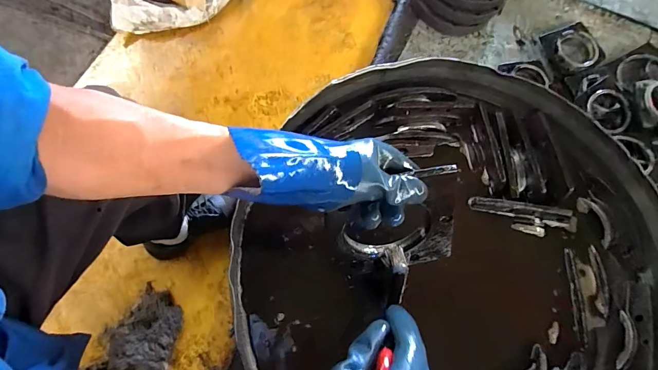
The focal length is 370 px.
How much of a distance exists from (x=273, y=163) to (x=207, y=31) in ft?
3.088

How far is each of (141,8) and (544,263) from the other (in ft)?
3.714

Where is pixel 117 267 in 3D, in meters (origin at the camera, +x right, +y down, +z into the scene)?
(-0.491, 0.192, 0.867)

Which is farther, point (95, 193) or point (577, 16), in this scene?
point (577, 16)

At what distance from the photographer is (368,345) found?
0.327 metres

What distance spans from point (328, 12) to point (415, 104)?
703 mm

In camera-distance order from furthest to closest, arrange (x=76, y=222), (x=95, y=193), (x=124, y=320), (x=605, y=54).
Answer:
(x=605, y=54) > (x=124, y=320) > (x=76, y=222) > (x=95, y=193)

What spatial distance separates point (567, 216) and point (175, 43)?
1.050 meters

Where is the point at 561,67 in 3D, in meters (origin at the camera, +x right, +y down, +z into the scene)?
(0.659, -0.334, 1.056)

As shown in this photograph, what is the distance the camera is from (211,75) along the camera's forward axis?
102.8 cm

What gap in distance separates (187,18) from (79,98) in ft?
2.920

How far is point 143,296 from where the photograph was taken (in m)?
0.808

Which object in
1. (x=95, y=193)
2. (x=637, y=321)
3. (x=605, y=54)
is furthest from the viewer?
(x=605, y=54)

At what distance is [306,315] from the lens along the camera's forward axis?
0.485 metres

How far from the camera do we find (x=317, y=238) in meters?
0.563

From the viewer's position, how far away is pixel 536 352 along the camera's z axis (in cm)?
48.3

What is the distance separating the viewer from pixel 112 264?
86.4cm

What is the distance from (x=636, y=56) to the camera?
1042 millimetres

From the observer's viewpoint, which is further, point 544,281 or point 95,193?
point 544,281

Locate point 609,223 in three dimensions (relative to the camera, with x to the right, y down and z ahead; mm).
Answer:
(418, 58, 556)

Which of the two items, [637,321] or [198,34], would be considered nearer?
[637,321]

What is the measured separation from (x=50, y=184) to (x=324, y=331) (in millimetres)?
338

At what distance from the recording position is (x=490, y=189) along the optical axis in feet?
1.838
